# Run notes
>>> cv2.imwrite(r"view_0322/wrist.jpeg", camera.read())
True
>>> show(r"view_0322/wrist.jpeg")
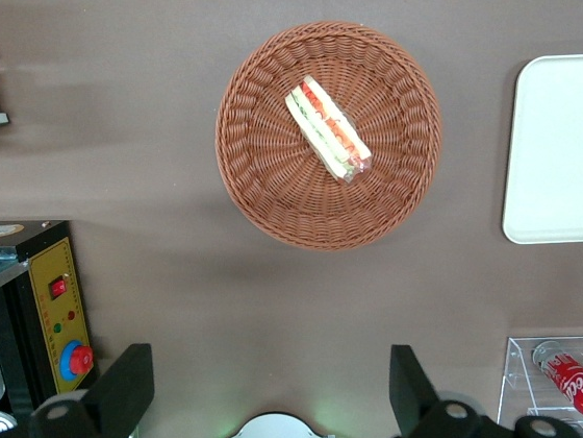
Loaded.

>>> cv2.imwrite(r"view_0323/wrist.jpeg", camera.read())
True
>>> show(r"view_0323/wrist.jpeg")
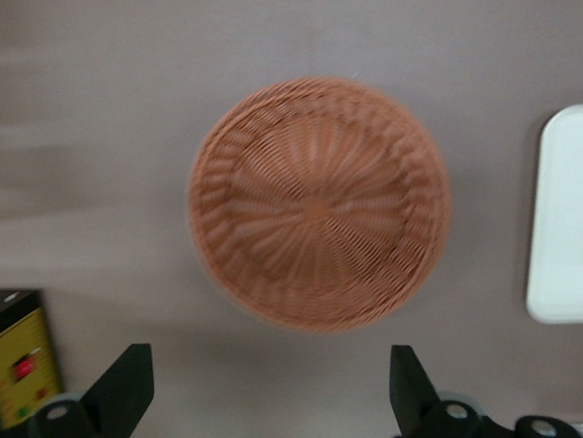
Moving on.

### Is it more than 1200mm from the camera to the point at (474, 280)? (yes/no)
no

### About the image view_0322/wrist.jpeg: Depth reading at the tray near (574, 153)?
563mm

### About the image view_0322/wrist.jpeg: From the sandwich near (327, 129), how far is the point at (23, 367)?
493mm

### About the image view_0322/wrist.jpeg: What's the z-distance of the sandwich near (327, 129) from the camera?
480mm

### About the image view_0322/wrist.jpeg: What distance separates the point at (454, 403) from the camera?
105mm

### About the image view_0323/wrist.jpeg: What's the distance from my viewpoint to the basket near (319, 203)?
490mm

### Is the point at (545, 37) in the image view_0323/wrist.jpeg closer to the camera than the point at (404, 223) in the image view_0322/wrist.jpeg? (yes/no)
yes

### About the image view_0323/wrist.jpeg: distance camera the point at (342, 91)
408mm

